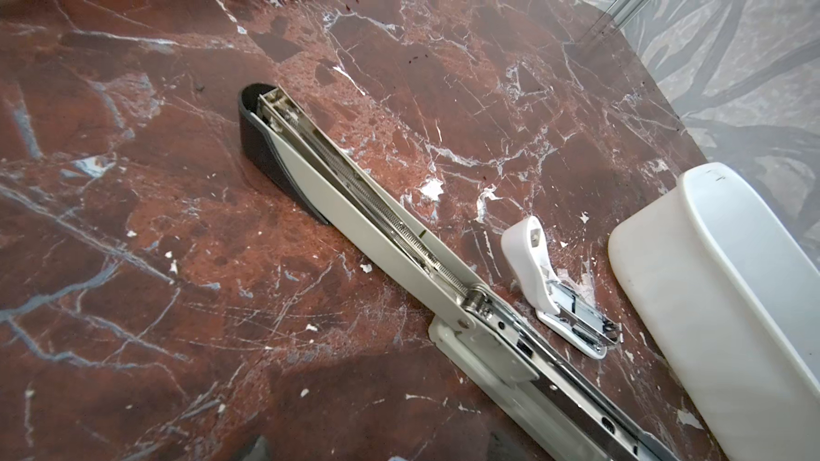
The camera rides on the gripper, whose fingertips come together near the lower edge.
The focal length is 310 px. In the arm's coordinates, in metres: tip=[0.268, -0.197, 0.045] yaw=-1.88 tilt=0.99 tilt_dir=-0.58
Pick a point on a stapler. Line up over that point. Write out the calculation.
Stapler: pixel (391, 229)
Spot straight below the gripper: (337, 451)
Error right in the picture ~ 0.013 m
Error up in the picture ~ 0.087 m
Picture right, in the arm's axes = (cos(yaw), sin(yaw)) = (cos(-1.88), sin(-1.88)) = (-0.304, -0.953)
Picture up, in the arm's axes = (-sin(yaw), cos(yaw)) = (0.953, -0.304)
Move = error right * picture right + error up * picture up = 0.013 * (-0.304, -0.953) + 0.087 * (0.953, -0.304) = (0.079, -0.039) m
Goal = tip + move = (0.268, -0.197) + (0.079, -0.039) = (0.347, -0.236) m
Length of the move = sqrt(0.079**2 + (-0.039)**2) = 0.088 m
Already lined up (within 0.02 m)? 0.088 >= 0.02, so no
